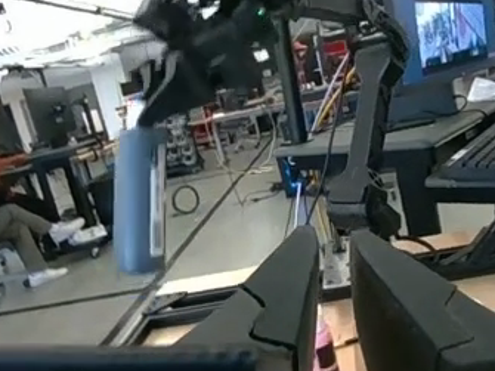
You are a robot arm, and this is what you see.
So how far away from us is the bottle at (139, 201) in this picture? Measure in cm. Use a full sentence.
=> Measured from the camera, the bottle at (139, 201) is 43.7cm away.
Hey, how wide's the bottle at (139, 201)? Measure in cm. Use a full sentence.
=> Side to side, the width of the bottle at (139, 201) is about 4.5cm.
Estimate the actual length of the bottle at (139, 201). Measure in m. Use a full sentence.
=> A ruler laid along the bottle at (139, 201) would read about 0.135m.
